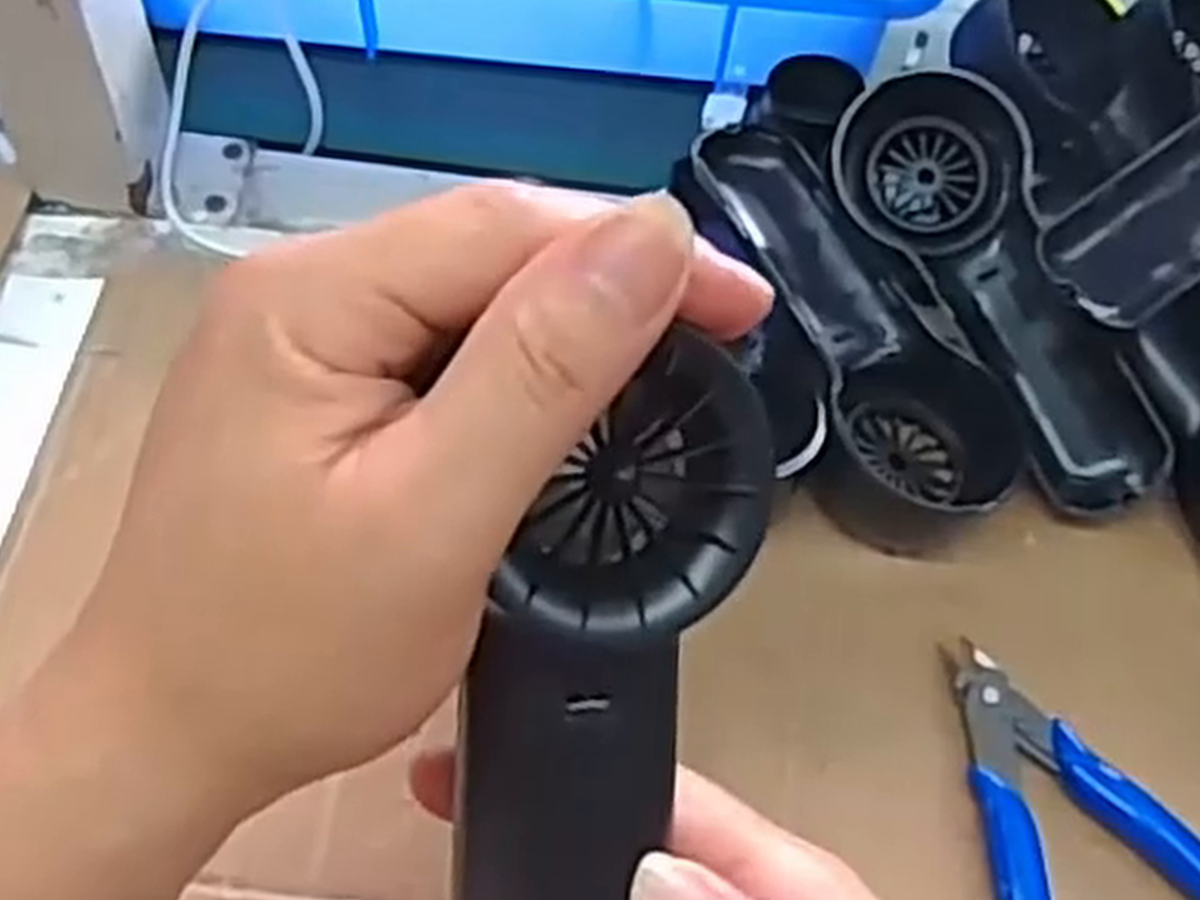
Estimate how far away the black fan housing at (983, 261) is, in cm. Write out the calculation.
Opposite edges: (876, 83), (1158, 487)
Real span: about 16.0 cm
Apparent span = sqrt((1158 - 876)^2 + (487 - 83)^2) = 493 px
Focal length: about 1390 px
Distance = focal length * real span / apparent span = 1390 * 16.0 / 493 = 45.1 cm
